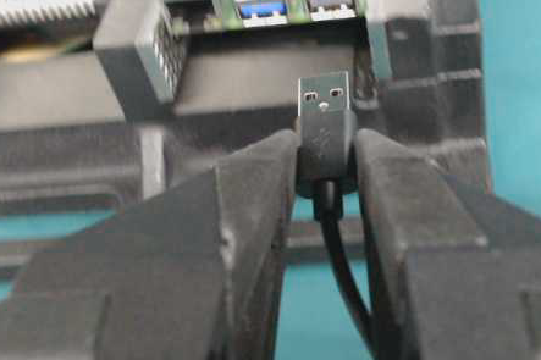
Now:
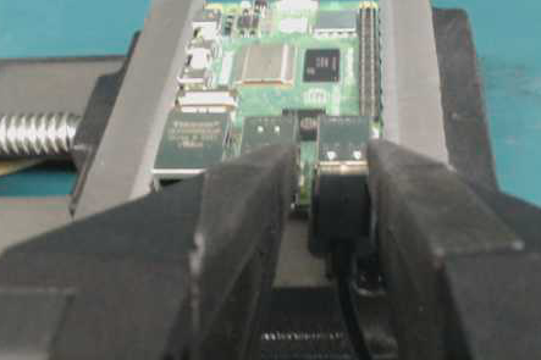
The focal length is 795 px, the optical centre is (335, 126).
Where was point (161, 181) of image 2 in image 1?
[167, 4]
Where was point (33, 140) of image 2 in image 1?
[64, 6]
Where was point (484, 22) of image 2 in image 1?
out of view
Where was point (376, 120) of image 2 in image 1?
out of view
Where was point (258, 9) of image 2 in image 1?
out of view
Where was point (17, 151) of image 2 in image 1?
[51, 18]
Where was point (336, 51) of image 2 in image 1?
out of view
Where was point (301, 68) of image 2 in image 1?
out of view
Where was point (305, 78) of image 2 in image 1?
out of view
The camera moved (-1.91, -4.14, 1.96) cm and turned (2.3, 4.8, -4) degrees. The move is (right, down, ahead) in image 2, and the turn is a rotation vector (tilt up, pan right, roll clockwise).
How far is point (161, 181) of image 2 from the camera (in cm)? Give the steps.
Same point in image 1: (167, 4)
Lens distortion: small
Without the rotation = (167, 4) rotated by (-2.3, -4.8, 4) degrees = (105, 20)
Shift in y = 20 − 181 = -161 px
Pixels from centre = 20 − 126 = -106 px
Depth = (focal length × move down − pixels from centre × move ahead) ÷ shift = (795 × (-4.14) − (-106) × 1.96) ÷ (-161) = (-3291.3 − (-207.76)) ÷ (-161) = -3083.54 ÷ (-161) = 19.2 cm
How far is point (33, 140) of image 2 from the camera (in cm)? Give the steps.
Same point in image 1: (64, 6)
Lens distortion: small
Without the rotation = (64, 6) rotated by (-2.3, -4.8, 4) degrees = (-3, 14)
Shift in y = 14 − 140 = -126 px
Pixels from centre = 14 − 126 = -112 px
Depth = (focal length × move down − pixels from centre × move ahead) ÷ shift = (795 × (-4.14) − (-112) × 1.96) ÷ (-126) = (-3291.3 − (-219.52)) ÷ (-126) = -3071.78 ÷ (-126) = 24.4 cm
